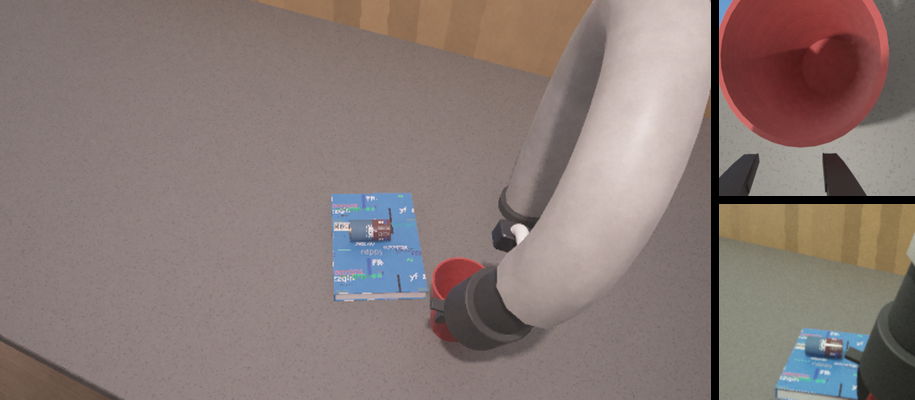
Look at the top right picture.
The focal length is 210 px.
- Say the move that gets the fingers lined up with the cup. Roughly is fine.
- Right: 0 cm and up: 3 cm.
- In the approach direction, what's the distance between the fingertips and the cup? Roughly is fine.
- Approximately 9 cm.
